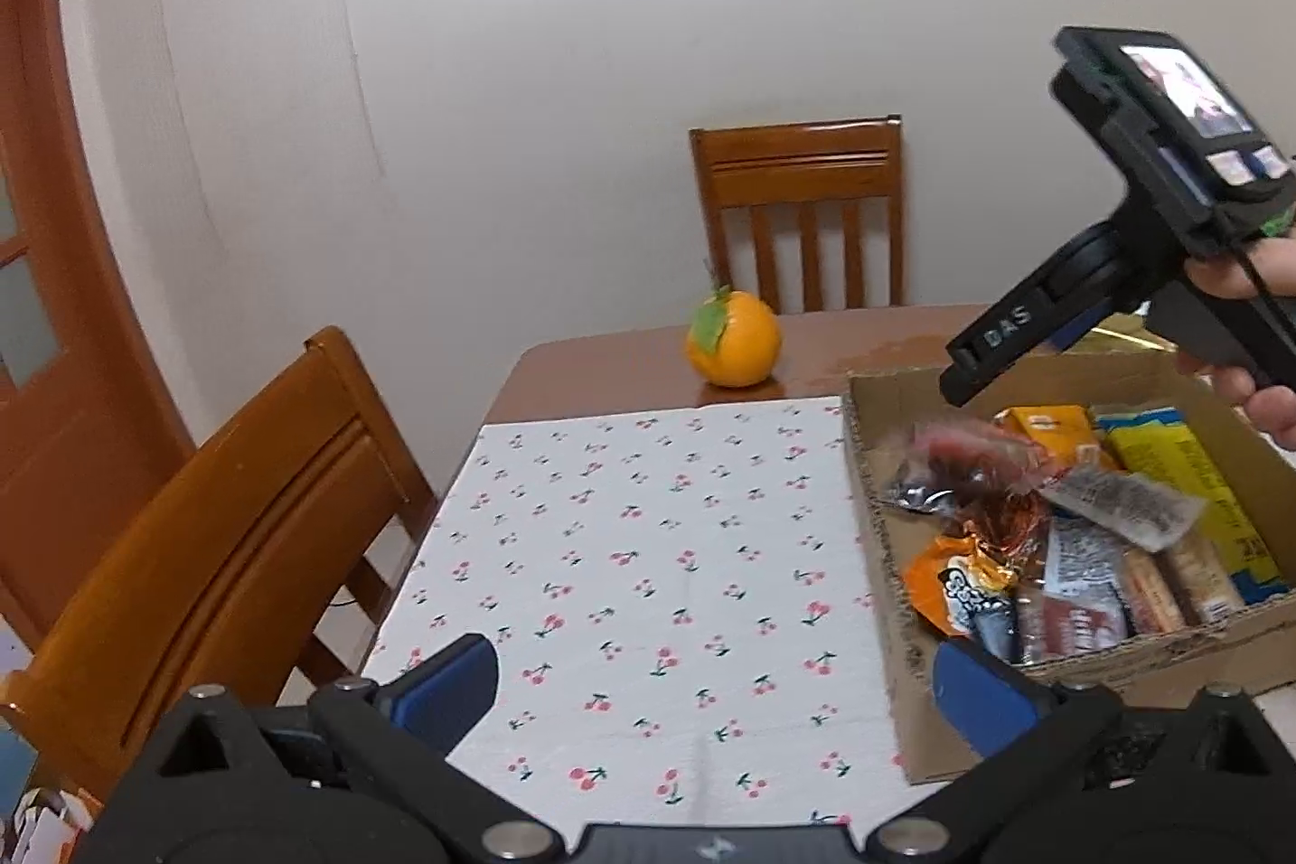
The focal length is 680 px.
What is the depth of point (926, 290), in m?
1.302
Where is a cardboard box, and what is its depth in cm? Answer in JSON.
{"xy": [1272, 643], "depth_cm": 22.1}
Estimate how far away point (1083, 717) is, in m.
0.081
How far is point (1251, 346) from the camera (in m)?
0.182
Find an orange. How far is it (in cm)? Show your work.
Location: (735, 337)
Edges: (716, 384), (752, 294)
Apparent span = √((752 - 716)² + (384 - 294)²) = 97 px
Actual span ≈ 8.0 cm
Distance = focal length × actual span / apparent span = 680 × 8.0 / 97 = 56.1 cm
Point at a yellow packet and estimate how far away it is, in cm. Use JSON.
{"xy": [1152, 443], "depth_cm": 37.3}
